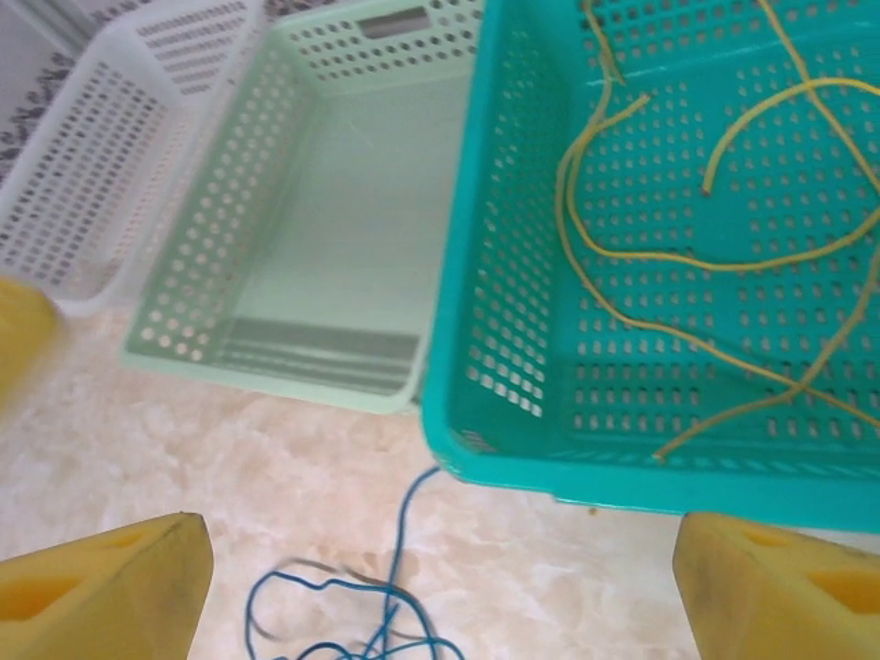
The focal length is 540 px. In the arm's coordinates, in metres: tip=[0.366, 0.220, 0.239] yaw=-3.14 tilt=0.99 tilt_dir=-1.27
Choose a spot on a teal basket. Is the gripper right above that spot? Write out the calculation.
Teal basket: at (554, 399)
Going straight down, the gripper lands at: (624, 586)
Error right in the picture ~ -0.023 m
Error up in the picture ~ 0.102 m
Picture right, in the arm's axes = (cos(yaw), sin(yaw)) = (cos(-3.14), sin(-3.14)) = (-1.000, -0.002)
Picture up, in the arm's axes = (-sin(yaw), cos(yaw)) = (0.002, -1.000)
Move = error right * picture right + error up * picture up = -0.023 * (-1.000, -0.002) + 0.102 * (0.002, -1.000) = (0.023, -0.102) m
Goal = tip + move = (0.366, 0.220) + (0.023, -0.102) = (0.389, 0.118) m
Distance to move = sqrt(0.023**2 + (-0.102)**2) = 0.105 m
Lined up (within 0.02 m)? 0.105 >= 0.02, so no
